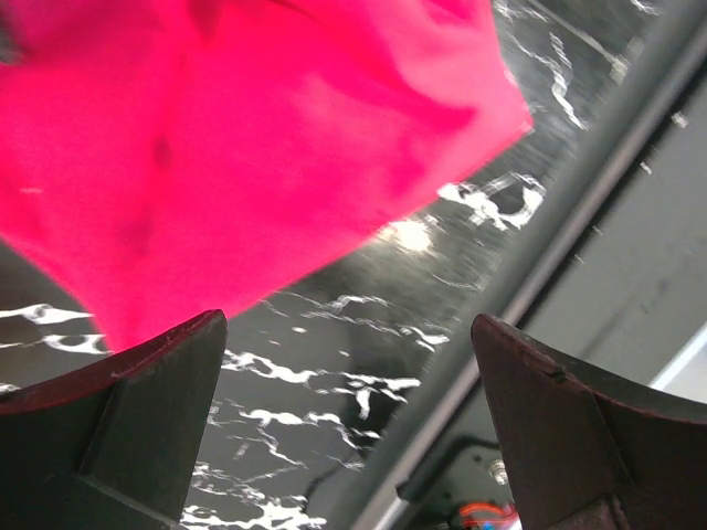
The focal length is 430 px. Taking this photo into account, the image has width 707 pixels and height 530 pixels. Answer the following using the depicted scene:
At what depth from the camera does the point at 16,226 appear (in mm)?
174

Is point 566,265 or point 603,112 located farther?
point 566,265

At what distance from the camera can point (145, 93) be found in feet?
0.530

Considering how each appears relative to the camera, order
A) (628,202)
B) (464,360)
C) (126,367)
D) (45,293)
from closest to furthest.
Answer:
(126,367) < (45,293) < (628,202) < (464,360)

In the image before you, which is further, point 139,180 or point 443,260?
point 443,260

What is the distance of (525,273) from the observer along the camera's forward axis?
235 millimetres

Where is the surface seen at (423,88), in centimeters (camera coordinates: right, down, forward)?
(2.7, -7.1, 16.9)

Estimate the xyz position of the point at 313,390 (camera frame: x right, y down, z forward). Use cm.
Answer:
(-2.4, 7.0, 24.8)

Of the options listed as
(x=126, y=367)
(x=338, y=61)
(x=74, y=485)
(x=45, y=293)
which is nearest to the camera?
(x=74, y=485)

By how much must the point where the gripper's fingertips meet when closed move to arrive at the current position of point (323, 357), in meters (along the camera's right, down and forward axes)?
(-0.016, 0.029, 0.089)

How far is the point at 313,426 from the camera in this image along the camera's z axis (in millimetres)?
263

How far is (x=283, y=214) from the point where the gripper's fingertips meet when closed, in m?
0.068

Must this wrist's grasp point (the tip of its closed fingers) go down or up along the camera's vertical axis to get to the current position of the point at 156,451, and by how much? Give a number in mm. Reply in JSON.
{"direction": "down", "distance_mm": 22}

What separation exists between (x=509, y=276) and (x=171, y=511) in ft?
0.624

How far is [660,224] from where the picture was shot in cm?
22.9

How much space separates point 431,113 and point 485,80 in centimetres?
2.6

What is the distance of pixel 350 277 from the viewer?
0.711 feet

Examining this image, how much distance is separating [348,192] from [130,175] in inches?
3.57

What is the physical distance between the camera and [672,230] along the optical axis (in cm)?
23.2

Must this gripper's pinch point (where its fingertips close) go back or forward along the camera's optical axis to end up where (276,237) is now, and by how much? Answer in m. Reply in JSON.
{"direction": "forward", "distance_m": 0.047}

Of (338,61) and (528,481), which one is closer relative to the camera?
(528,481)

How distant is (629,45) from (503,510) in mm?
321

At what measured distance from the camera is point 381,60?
0.161 metres

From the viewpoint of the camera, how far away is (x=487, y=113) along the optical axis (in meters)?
0.180

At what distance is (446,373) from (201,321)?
6.80 inches

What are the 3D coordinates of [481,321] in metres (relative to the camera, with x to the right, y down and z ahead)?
(0.043, 0.018, 0.148)

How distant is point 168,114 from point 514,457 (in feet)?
0.552
